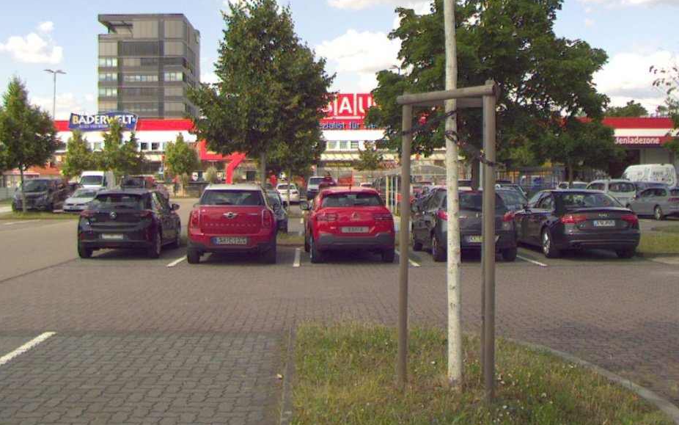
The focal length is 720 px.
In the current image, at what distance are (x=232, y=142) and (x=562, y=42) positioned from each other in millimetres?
9710

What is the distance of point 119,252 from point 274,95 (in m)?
5.69

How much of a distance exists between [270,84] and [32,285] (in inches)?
355

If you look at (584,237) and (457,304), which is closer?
(457,304)

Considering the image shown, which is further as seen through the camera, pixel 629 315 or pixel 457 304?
pixel 457 304

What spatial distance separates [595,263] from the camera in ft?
45.5

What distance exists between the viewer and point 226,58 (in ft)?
62.3

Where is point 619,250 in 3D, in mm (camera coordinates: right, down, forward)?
(5854, 750, 15583)

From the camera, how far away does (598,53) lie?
1905 centimetres

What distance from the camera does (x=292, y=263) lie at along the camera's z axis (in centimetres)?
1378

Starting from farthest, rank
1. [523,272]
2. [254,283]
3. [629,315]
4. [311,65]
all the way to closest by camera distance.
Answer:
[311,65]
[523,272]
[254,283]
[629,315]

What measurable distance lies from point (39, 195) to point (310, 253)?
2769 cm

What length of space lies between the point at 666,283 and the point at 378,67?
12.1 metres

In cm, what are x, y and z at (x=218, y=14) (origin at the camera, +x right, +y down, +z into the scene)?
(-324, -511, 1893)

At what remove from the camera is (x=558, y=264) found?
13.7 meters

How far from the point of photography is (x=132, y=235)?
14765 mm

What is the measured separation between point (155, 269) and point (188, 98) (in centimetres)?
739

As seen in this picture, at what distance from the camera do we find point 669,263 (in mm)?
13697

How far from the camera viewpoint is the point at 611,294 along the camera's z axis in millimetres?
10013

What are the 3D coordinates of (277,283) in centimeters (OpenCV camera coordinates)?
(-96, 104, 1109)

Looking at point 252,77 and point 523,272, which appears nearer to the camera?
point 523,272

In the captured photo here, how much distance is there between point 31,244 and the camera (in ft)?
56.7

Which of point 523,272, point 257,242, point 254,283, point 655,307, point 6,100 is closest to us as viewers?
point 655,307
